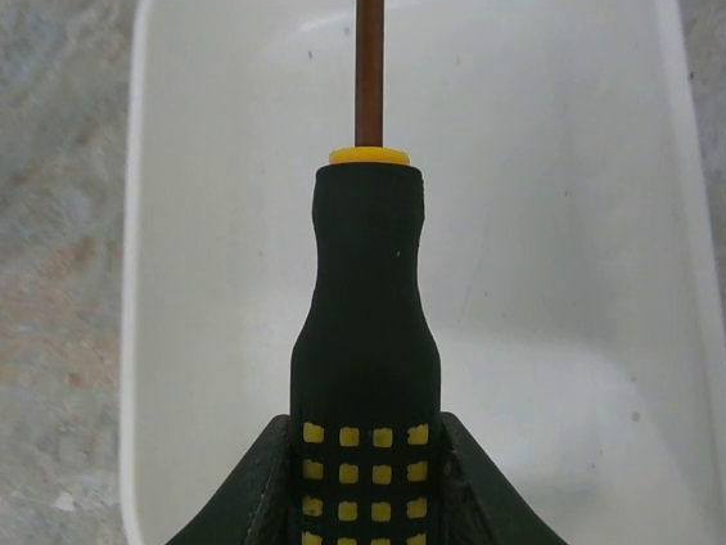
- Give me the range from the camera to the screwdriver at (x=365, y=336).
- Around 76 millimeters.
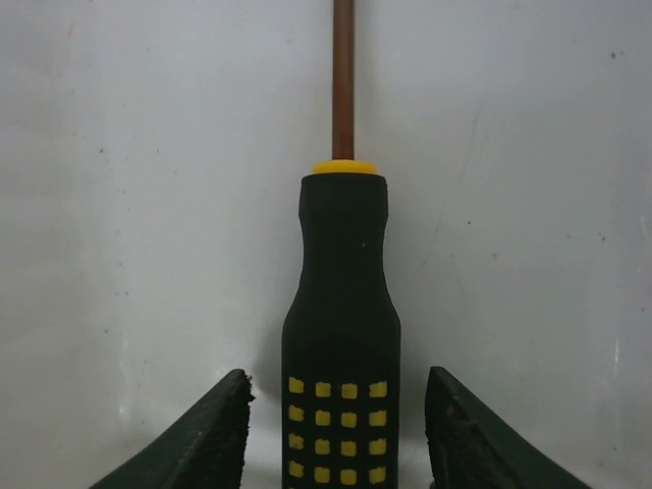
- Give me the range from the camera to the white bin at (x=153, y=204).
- Around 104 millimeters.
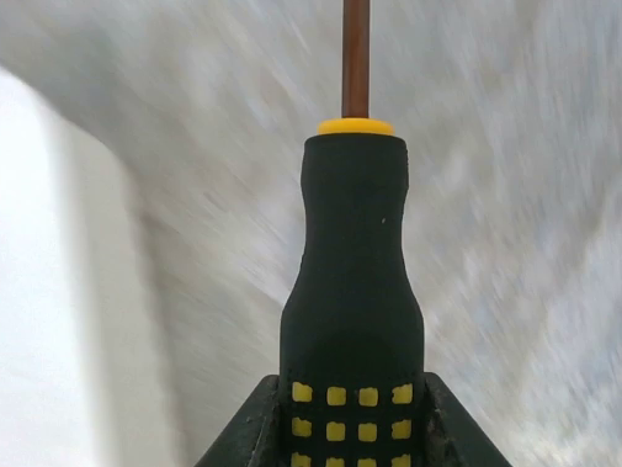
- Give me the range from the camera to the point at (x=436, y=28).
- Around 211 millimeters.
